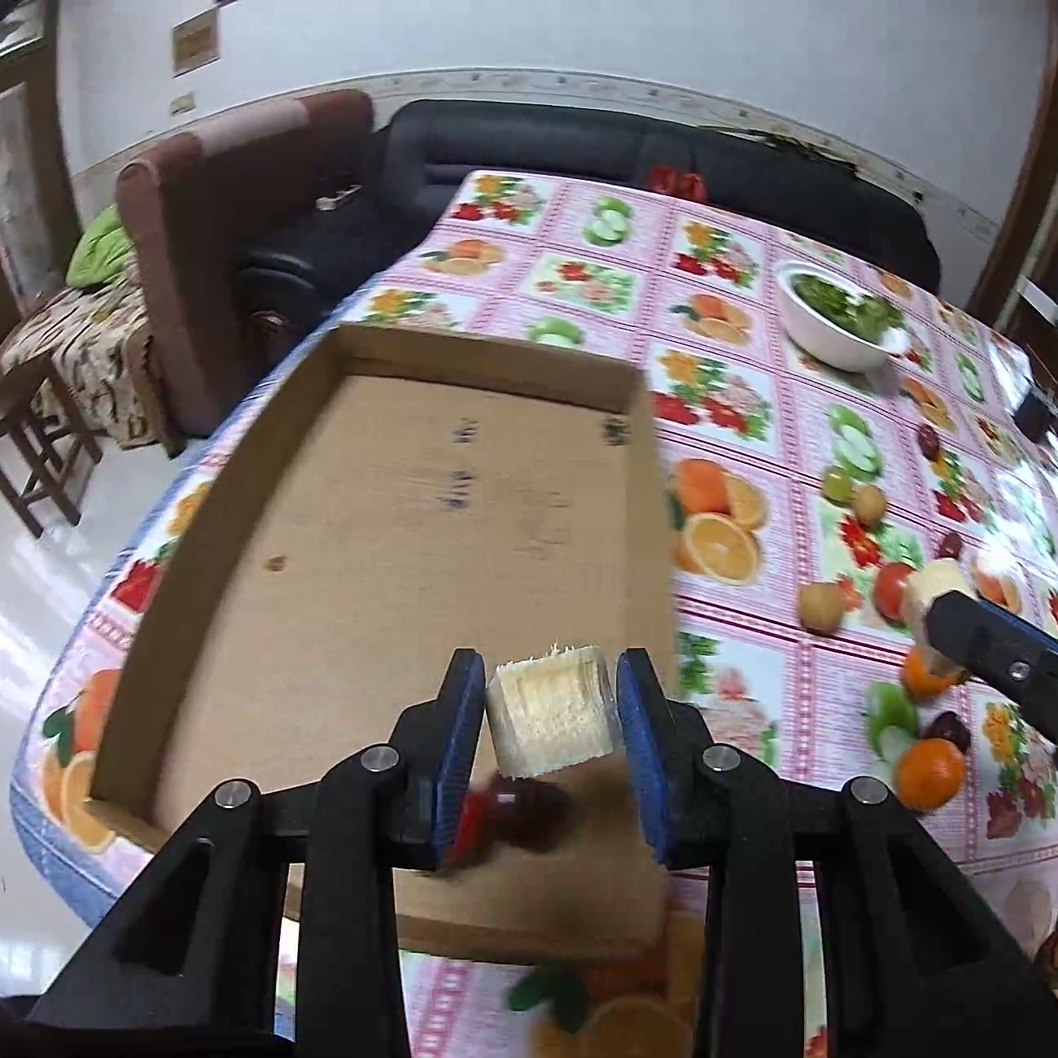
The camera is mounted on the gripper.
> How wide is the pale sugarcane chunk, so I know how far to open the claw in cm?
Somewhere near 2.8 centimetres.
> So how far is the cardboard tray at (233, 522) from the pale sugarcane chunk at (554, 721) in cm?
Looks like 19.6 centimetres.
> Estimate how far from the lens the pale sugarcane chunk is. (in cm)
Estimated at 10.2 centimetres.
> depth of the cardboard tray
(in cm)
I'd say 21.2 centimetres.
